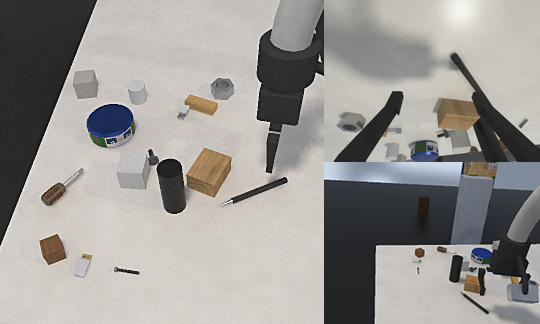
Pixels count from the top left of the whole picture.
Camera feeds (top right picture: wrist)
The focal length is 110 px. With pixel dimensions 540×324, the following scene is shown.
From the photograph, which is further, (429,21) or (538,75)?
(538,75)

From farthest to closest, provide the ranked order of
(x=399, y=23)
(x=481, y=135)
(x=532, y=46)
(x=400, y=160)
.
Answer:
(x=400, y=160), (x=481, y=135), (x=532, y=46), (x=399, y=23)

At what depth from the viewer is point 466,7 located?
10.8 centimetres

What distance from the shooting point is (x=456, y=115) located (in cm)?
17.8

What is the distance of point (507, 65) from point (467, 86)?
2.56 inches

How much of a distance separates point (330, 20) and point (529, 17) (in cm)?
21.0

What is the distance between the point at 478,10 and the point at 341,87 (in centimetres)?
21.4

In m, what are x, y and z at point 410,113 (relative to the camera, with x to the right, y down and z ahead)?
(-0.045, 0.069, 0.225)

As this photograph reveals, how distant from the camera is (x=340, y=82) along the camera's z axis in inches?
6.34

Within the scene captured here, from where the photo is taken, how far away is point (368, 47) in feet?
0.424

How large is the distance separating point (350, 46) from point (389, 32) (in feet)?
0.169

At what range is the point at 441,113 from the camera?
0.642 ft

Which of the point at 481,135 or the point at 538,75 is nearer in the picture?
the point at 538,75

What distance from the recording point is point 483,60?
5.91 inches

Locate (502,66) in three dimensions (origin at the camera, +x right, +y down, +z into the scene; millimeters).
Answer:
(104, -21, 159)

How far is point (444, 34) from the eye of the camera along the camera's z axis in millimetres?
124

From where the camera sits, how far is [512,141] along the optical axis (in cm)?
7.9
